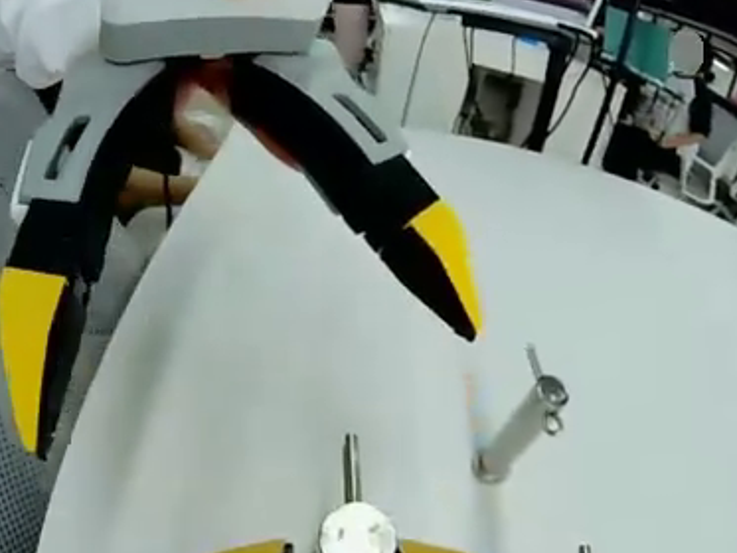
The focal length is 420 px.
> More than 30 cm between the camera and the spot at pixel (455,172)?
Yes
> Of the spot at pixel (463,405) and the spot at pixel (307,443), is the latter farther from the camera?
No
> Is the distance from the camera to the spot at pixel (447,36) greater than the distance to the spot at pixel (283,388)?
Yes
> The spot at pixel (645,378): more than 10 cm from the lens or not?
Yes
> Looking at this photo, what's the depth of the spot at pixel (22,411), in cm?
Approximately 7.6 cm
